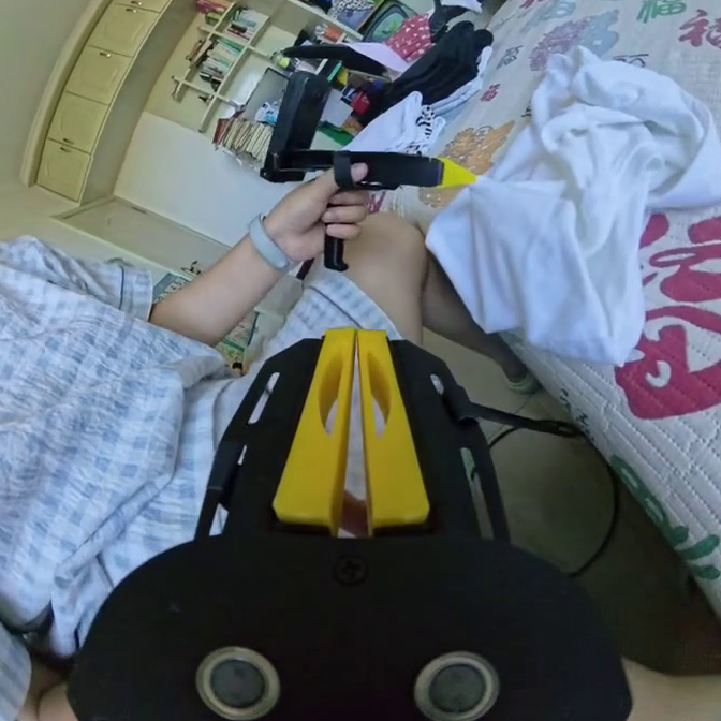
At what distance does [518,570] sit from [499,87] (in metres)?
0.612

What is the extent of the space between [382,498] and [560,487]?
658mm

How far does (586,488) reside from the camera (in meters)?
0.471

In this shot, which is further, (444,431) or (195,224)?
(195,224)

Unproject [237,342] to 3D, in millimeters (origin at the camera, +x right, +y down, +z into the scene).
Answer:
(-691, -94, 1605)

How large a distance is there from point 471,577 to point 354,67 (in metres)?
1.512

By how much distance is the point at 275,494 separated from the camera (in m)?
0.064

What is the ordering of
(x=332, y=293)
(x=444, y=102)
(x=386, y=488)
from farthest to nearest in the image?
(x=444, y=102)
(x=332, y=293)
(x=386, y=488)

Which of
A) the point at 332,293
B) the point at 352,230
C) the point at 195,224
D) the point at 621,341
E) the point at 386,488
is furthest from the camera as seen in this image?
the point at 195,224

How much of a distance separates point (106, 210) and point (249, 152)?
4.324 ft

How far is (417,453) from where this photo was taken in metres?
0.073

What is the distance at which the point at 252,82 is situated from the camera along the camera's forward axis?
5.407 ft

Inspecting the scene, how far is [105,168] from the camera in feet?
5.298

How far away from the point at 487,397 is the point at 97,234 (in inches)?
95.90

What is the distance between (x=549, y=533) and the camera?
19.95 inches

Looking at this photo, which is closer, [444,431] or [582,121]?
[444,431]

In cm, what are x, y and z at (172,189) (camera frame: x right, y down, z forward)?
(-168.5, -149.2, 208.8)

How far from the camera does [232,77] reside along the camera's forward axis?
1574mm

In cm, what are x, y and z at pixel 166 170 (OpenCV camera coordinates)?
(-170.8, -163.6, 197.3)

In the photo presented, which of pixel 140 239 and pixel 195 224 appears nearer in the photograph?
pixel 140 239

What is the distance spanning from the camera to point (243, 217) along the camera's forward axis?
240.4cm

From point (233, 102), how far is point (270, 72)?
396 mm

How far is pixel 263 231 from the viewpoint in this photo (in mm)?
288
